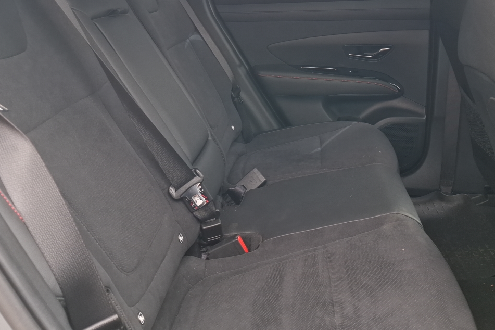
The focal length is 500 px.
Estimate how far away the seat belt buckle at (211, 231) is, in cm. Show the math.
Edge pixels: (212, 218), (212, 245)
Actual size ≈ 5.6 cm
Apparent size = 245 - 218 = 27 px
Depth = focal length · actual size / apparent size = 500 · 5.6 / 27 = 103.7 cm
